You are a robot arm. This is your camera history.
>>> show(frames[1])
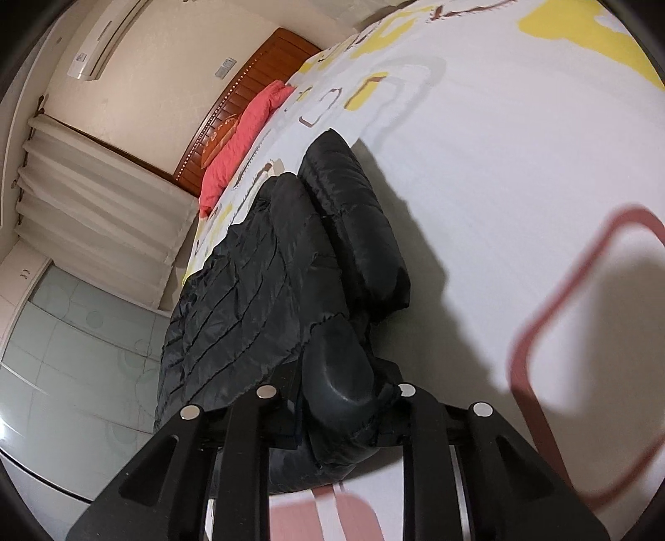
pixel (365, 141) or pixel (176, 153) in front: Pixel (365, 141)
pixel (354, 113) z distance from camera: 292 mm
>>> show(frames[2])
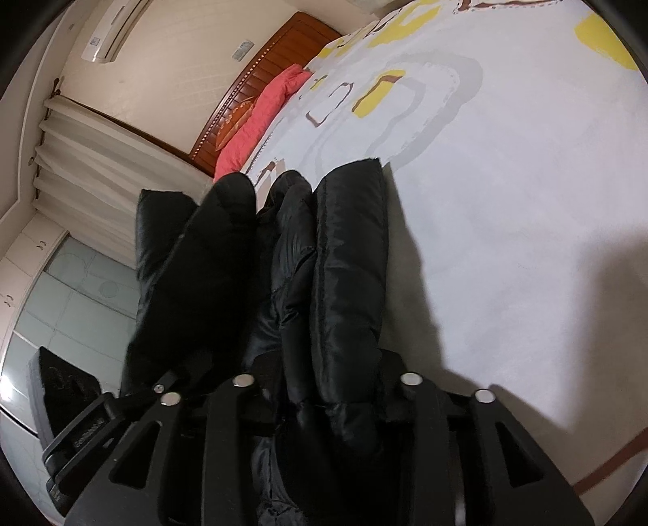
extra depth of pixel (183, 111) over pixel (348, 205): 1146 mm
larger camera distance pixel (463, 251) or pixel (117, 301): Pixel (117, 301)
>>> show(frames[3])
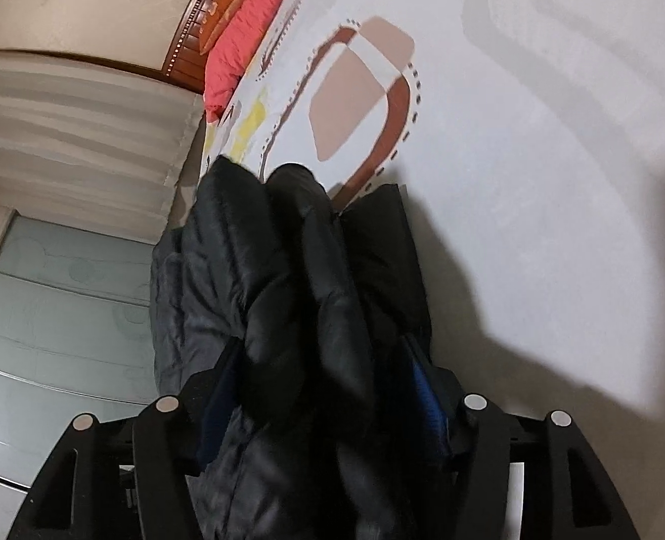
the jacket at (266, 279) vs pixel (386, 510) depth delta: 41 mm
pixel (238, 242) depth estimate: 124 mm
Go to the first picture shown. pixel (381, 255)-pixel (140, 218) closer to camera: Pixel (381, 255)
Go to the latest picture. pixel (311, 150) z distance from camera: 276 mm
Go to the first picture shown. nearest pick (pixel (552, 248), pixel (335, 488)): Pixel (552, 248)
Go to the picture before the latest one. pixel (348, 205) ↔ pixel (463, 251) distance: 66 mm
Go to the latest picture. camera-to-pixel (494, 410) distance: 70 mm
